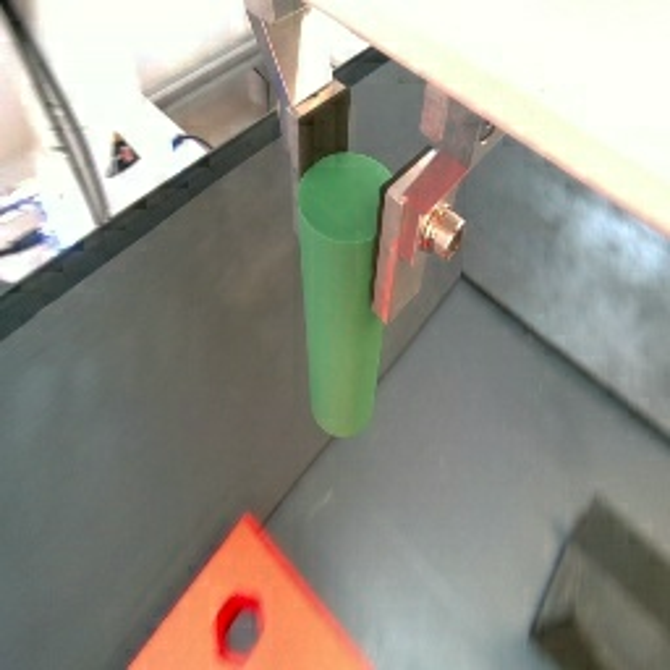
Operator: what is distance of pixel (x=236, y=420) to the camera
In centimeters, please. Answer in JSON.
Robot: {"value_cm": 34.8}
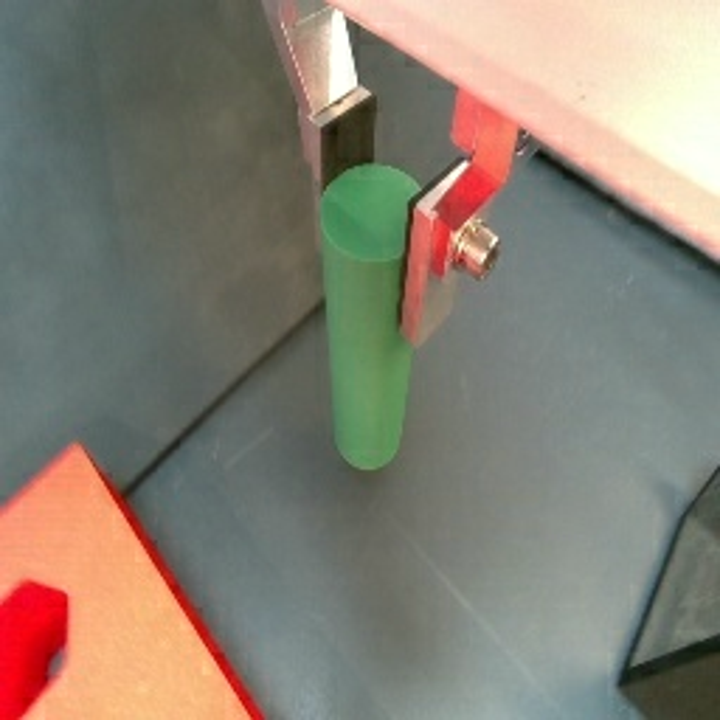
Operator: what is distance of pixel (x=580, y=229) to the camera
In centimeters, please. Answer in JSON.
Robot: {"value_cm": 31.8}
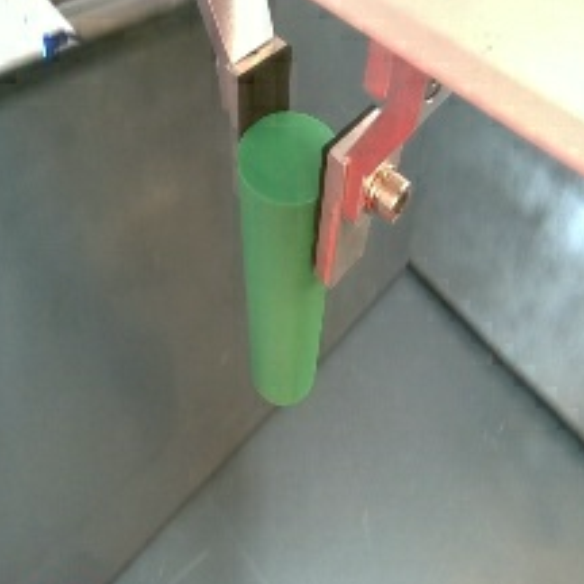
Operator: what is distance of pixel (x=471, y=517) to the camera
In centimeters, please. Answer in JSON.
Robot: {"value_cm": 32.0}
